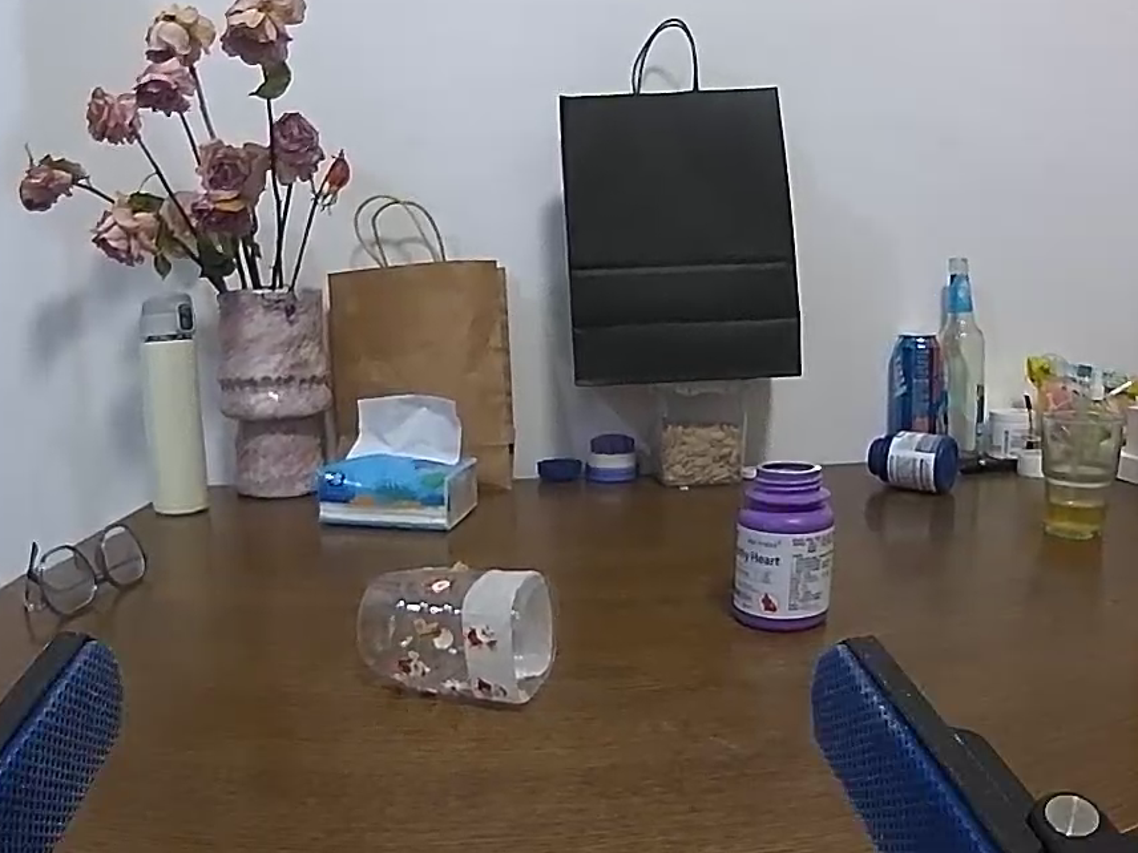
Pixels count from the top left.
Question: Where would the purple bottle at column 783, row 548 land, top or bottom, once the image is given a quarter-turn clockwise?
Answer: Bottom.

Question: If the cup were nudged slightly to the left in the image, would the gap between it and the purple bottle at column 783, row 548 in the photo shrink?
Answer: No.

